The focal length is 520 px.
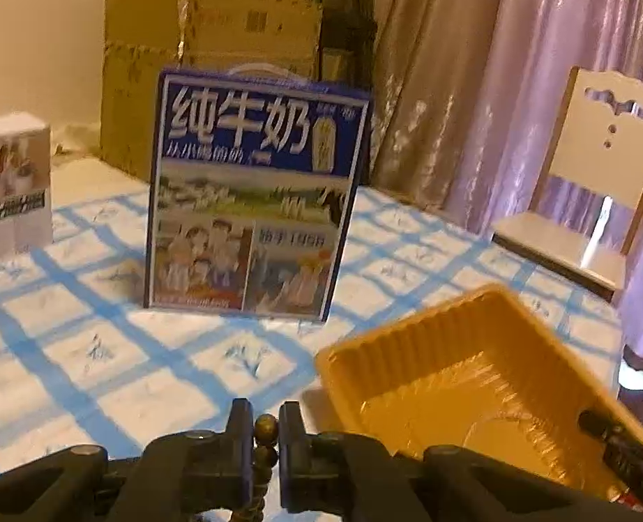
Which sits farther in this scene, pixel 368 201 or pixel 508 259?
pixel 368 201

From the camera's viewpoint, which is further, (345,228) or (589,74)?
(589,74)

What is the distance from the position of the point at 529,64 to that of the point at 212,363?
1602 millimetres

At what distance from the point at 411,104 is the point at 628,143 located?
85.3 cm

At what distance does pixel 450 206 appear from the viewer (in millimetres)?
1926

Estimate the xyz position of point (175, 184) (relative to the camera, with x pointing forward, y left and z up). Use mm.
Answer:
(540, 156, 84)

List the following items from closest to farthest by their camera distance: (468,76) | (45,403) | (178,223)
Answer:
(45,403), (178,223), (468,76)

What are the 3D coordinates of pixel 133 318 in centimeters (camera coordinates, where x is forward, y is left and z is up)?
(57.3, 21.8, -6.6)

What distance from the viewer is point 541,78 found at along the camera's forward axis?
1.606 m

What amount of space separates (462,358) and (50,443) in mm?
416

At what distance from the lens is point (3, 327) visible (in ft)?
1.638

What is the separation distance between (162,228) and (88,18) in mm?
937

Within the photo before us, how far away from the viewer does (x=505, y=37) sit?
5.330 ft

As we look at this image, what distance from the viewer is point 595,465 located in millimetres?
384

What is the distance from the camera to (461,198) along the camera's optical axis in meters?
1.887

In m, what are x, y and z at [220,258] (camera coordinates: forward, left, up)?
(0.589, 0.115, 0.003)

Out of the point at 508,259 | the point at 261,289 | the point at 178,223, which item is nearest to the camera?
the point at 178,223

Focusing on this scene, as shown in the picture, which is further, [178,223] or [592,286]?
[592,286]

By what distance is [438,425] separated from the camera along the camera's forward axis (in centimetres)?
48.2

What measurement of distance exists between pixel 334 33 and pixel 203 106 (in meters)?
1.434

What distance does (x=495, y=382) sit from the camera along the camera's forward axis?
518 mm

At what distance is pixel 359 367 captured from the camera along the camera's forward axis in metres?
0.507

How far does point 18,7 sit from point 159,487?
131.0 cm
